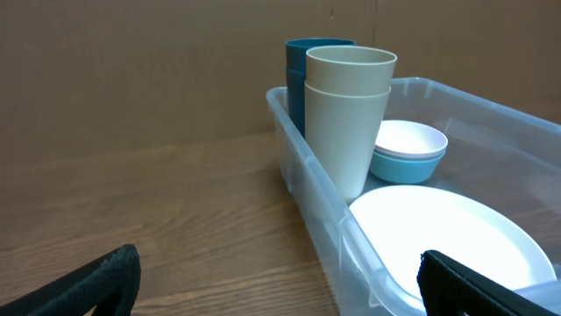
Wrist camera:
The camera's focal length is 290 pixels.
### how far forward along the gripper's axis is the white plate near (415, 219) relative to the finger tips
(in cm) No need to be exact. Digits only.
20

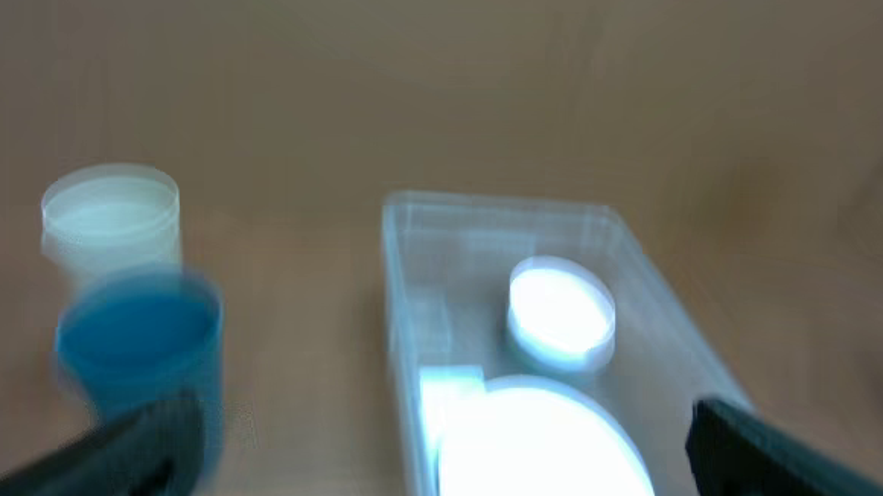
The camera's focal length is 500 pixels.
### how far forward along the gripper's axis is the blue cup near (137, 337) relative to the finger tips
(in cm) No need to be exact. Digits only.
20

